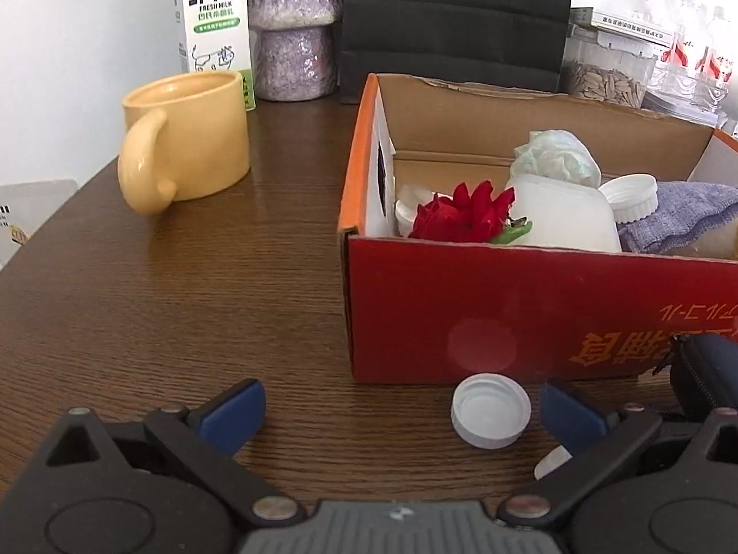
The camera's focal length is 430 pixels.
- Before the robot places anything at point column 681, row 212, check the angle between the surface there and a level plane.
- 41 degrees
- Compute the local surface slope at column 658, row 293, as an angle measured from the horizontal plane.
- 87 degrees
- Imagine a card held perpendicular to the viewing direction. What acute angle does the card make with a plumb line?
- 39 degrees
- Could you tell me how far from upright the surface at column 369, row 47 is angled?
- 4 degrees
